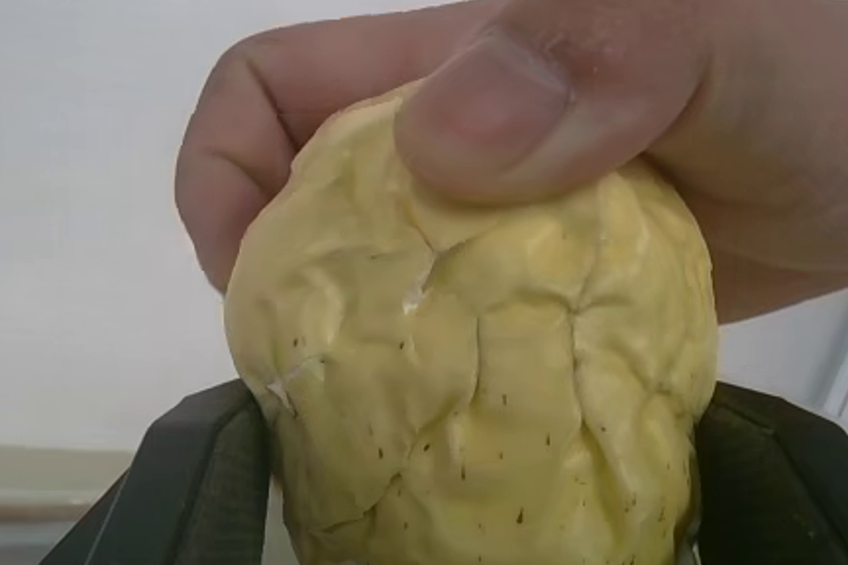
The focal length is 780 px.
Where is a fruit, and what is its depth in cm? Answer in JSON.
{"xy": [477, 381], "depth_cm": 7.6}
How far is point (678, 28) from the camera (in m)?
0.09
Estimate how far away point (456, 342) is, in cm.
7.7
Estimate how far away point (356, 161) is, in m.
0.09
